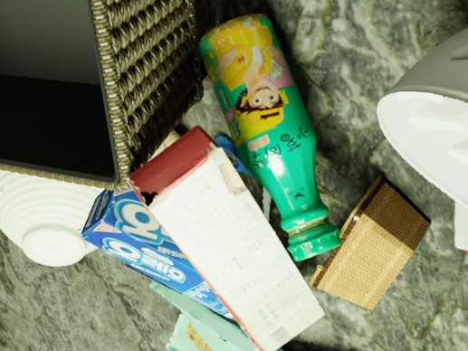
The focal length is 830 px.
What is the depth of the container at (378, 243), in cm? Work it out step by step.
Edges: (406, 197), (335, 296)
Physical size ≈ 10.9 cm
Size in pixels = √((406 − 335)² + (296 − 197)²) = 122 px
Depth = focal length × physical size / size in pixels = 830 × 10.9 / 122 = 74.2 cm
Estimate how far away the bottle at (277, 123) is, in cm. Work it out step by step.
Edges: (229, 20), (322, 253)
Physical size ≈ 21.6 cm
Size in pixels = √((322 − 229)² + (253 − 20)²) = 251 px
Depth = focal length × physical size / size in pixels = 830 × 21.6 / 251 = 71.4 cm
